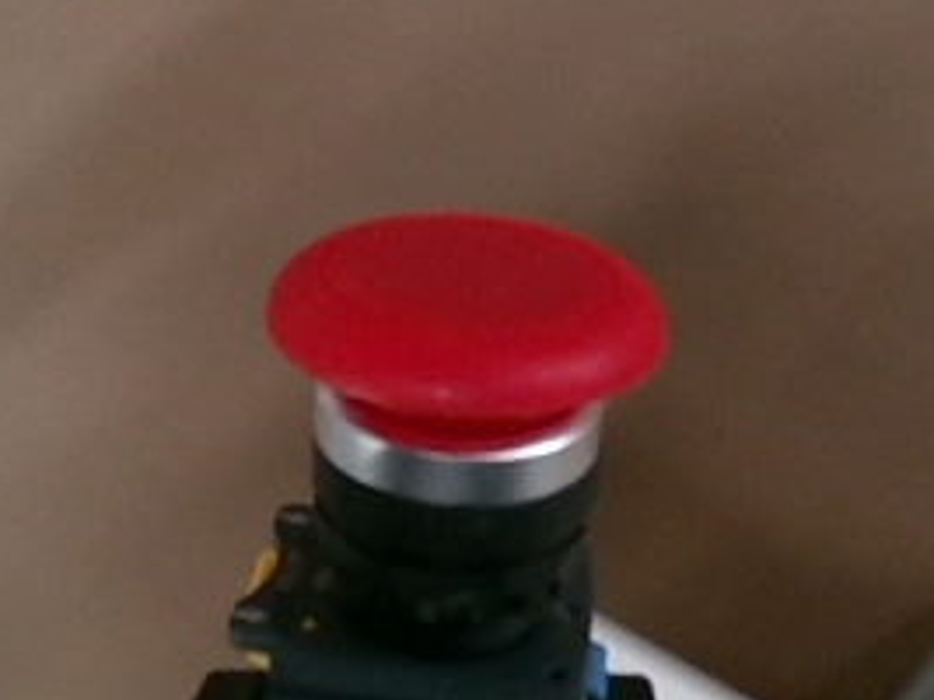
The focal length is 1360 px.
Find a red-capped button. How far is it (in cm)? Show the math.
Location: (463, 330)
Opposite edges: (271, 332), (666, 332)
Apparent size = 666 - 271 = 395 px
Real size: about 3.9 cm
Distance from the camera = focal length * real size / apparent size = 1360 * 3.9 / 395 = 13.4 cm
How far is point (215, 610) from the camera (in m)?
0.498
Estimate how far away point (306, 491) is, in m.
0.475
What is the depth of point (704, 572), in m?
0.462
